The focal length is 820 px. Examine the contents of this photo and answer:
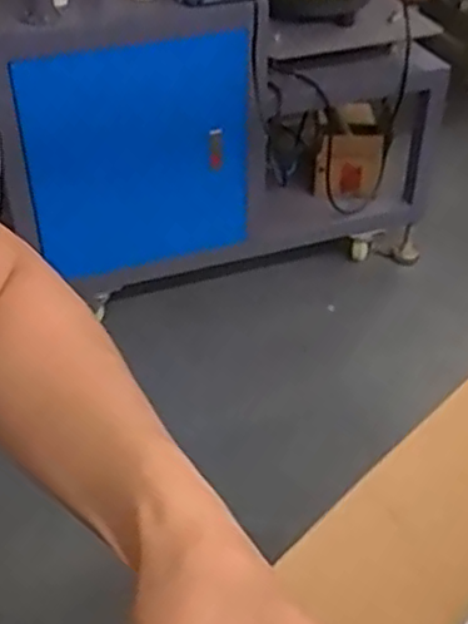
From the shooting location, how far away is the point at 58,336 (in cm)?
35.3

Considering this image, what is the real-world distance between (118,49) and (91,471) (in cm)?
133.6

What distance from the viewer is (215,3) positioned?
1410 mm

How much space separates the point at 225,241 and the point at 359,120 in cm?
54.9

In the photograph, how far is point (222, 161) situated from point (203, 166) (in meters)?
0.043

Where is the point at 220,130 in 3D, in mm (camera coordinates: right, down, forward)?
(-25, -334, 1516)

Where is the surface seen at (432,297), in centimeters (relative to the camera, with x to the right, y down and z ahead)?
(42.1, -3.1, 175.3)

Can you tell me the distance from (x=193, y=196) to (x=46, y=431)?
1326mm

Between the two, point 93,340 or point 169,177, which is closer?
point 93,340

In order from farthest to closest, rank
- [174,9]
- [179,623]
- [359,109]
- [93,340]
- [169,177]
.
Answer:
[359,109], [169,177], [174,9], [93,340], [179,623]

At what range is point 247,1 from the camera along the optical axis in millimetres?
1387

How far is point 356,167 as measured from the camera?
1829mm

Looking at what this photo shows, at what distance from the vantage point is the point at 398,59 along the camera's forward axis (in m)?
1.676

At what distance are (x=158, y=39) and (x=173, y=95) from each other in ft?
0.338

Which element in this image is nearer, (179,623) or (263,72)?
(179,623)

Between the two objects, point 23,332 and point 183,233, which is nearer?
point 23,332

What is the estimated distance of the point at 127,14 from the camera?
4.887 ft

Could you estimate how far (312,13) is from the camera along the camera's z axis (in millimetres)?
1668

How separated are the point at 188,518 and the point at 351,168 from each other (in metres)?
1.640

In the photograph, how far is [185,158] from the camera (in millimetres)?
1582

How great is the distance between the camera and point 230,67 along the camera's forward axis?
1459mm

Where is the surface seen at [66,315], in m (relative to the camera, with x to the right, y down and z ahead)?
(-0.075, 0.001, 0.366)

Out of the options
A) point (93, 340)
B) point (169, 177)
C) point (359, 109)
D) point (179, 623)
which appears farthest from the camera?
point (359, 109)
